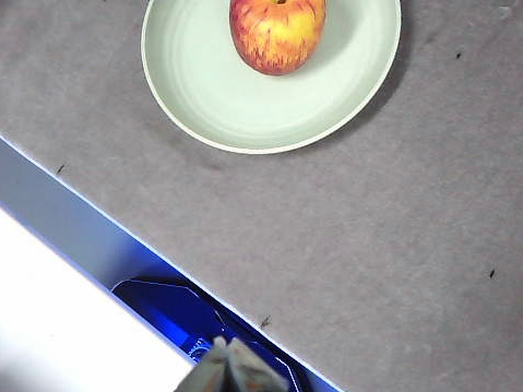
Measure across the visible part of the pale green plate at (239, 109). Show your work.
Real size ~ 18.5 cm
Edge pixels: (146, 76), (384, 76)
Size in the image = 384 - 146 = 238 px
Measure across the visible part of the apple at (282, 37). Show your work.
Real size ~ 6.2 cm
Edge pixels: (233, 37), (320, 37)
Size in the image = 320 - 233 = 87 px
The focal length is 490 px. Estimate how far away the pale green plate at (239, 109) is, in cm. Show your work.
Depth = focal length * real size / size in the image = 490 * 18.5 / 238 = 38.1 cm
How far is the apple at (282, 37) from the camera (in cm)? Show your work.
Depth = focal length * real size / size in the image = 490 * 6.2 / 87 = 34.9 cm
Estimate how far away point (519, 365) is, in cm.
33.4
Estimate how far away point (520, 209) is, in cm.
34.8
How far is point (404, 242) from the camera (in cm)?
36.1
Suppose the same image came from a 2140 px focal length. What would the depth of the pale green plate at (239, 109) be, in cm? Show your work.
Depth = focal length * real size / size in the image = 2140 * 18.5 / 238 = 166.3 cm
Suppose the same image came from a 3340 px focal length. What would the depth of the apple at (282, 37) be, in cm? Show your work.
Depth = focal length * real size / size in the image = 3340 * 6.2 / 87 = 238.0 cm
